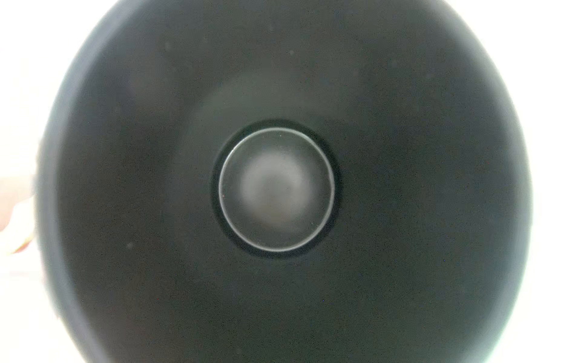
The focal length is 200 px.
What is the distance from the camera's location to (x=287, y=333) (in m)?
0.065

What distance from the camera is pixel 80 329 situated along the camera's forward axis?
5.9 centimetres

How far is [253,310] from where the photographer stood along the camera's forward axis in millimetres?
103
